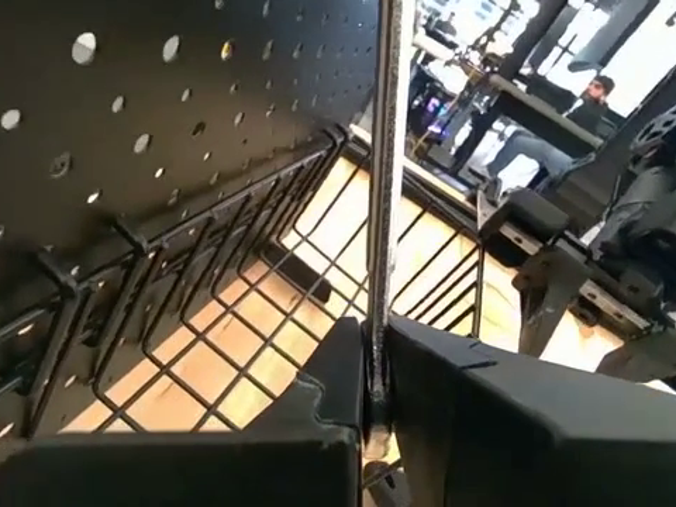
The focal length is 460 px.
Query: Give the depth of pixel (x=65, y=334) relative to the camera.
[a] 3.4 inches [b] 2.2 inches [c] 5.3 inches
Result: [c]
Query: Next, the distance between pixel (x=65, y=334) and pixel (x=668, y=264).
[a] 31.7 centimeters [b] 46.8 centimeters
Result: [a]
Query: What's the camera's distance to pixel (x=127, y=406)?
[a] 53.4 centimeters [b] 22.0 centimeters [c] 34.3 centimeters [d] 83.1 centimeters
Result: [b]
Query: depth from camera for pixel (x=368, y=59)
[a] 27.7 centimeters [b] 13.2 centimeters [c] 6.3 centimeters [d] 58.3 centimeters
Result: [a]
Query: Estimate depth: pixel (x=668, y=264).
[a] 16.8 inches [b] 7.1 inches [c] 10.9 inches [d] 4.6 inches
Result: [c]
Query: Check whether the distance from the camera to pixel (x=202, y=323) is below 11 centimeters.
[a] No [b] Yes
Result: [a]
